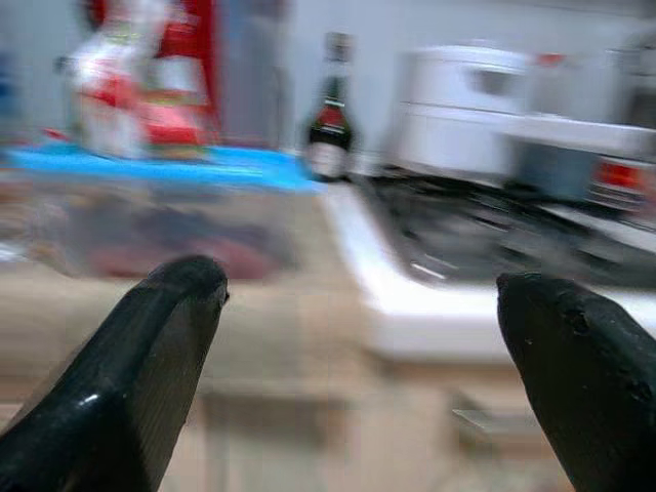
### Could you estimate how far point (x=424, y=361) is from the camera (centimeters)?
About 31 cm.

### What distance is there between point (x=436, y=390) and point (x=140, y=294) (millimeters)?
approx 291 mm

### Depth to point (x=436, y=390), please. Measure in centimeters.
Looks like 32 cm.

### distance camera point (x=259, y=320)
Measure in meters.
Approximately 0.26 m.

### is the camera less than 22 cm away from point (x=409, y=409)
No.

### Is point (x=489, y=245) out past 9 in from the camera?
Yes.

